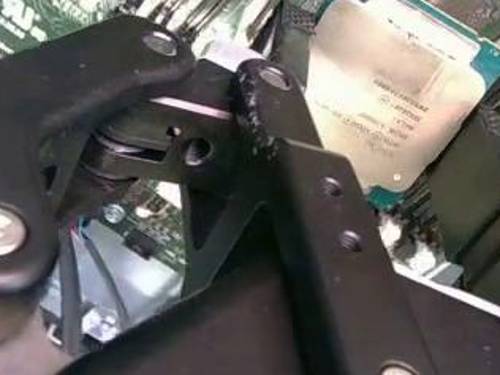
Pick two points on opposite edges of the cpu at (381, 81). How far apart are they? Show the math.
Real size: about 4.3 cm
Opposite edges: (312, 33), (455, 133)
Size in pixels = sqrt((455 - 312)^2 + (133 - 33)^2) = 174 px
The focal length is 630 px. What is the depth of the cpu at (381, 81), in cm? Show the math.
Depth = focal length * real size / size in pixels = 630 * 4.3 / 174 = 15.6 cm
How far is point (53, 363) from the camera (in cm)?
6.3
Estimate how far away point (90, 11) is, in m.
0.214
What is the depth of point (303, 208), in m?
0.082
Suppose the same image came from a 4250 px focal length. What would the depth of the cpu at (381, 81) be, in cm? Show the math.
Depth = focal length * real size / size in pixels = 4250 * 4.3 / 174 = 105.0 cm
